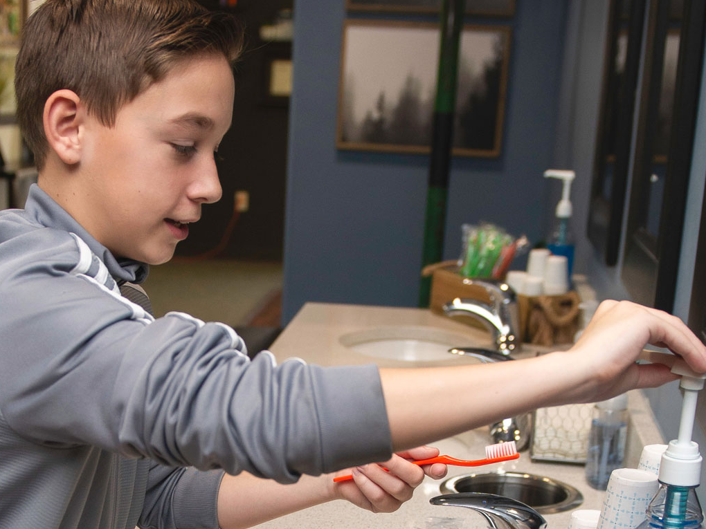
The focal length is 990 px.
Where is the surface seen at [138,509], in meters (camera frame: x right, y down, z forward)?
(-0.24, 0.27, 1.06)

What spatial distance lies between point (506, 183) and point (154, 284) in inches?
149

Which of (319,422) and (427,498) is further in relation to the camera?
(427,498)

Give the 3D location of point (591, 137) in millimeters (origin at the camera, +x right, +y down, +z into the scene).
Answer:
(679, -363, 2974)

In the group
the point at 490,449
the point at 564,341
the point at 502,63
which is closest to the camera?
the point at 490,449

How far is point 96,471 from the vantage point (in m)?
0.92

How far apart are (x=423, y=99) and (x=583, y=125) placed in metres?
0.82

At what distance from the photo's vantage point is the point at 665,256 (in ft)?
4.86

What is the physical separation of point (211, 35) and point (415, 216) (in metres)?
3.05

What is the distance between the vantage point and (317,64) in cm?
391

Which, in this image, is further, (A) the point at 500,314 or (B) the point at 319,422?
(A) the point at 500,314

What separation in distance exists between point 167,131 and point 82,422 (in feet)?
0.96

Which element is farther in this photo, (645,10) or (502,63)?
(502,63)

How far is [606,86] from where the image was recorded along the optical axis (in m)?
2.61

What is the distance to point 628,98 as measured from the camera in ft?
7.27

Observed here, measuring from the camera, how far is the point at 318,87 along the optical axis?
3.93 meters

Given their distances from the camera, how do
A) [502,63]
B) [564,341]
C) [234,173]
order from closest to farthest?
[564,341], [502,63], [234,173]

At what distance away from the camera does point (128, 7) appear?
36.4 inches

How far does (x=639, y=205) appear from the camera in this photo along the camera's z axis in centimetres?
194

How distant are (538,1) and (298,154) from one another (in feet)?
3.43

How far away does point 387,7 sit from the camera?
382 cm

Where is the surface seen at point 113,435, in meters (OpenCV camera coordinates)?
(-0.17, 0.12, 0.71)

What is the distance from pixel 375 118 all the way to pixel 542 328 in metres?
1.76
